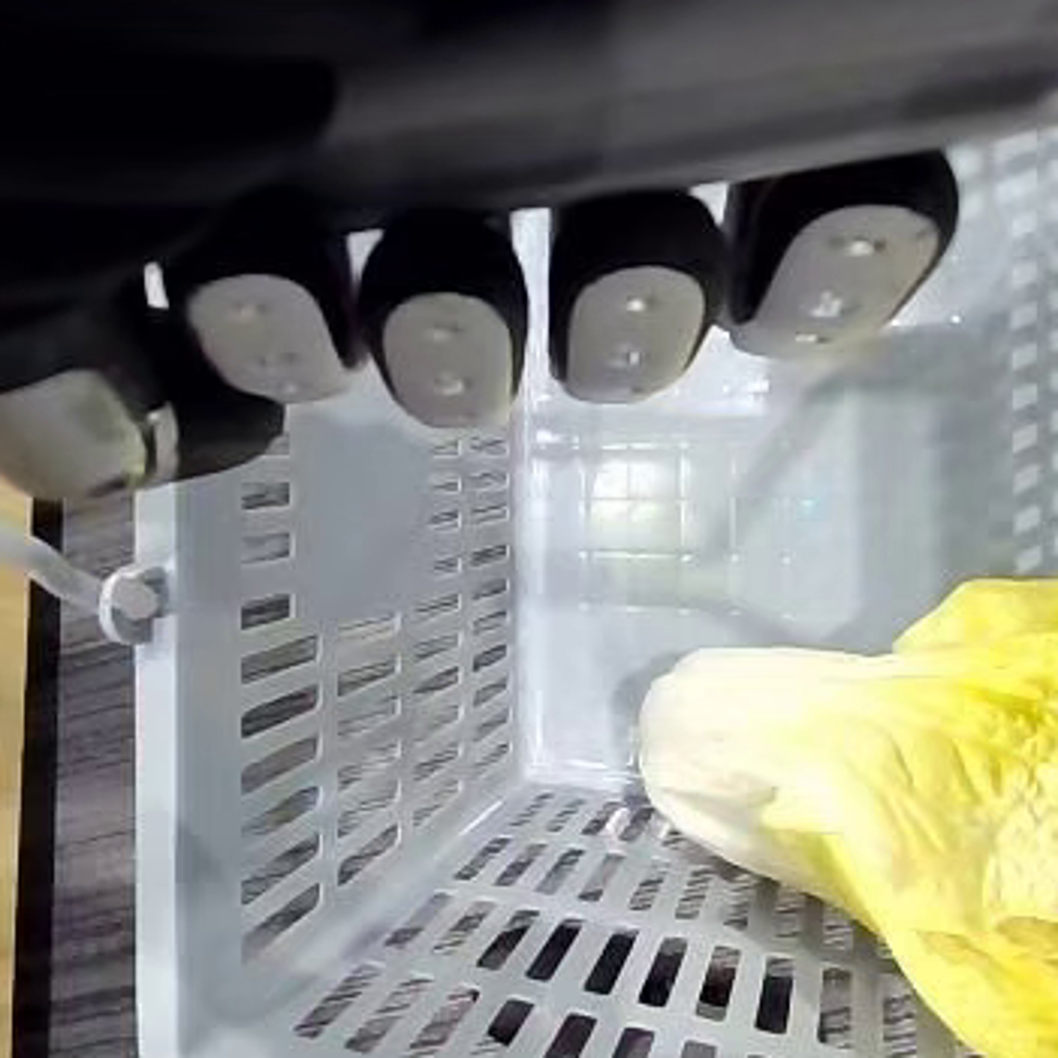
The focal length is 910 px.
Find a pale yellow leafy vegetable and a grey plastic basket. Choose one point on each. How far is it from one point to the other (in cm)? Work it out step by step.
Pale yellow leafy vegetable: pixel (1023, 794), depth ≈ 21.6 cm
Grey plastic basket: pixel (420, 905), depth ≈ 27.1 cm
Gap across the image ≈ 15.4 cm
Depth gap = 27.1 - 21.6 = 5.5 cm
Straight-line distance = √(gap across the image² + depth gap²) = √(15.4² + 5.5²) = 16.4 cm
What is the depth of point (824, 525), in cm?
33.1
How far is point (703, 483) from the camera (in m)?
0.340
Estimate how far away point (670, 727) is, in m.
0.291
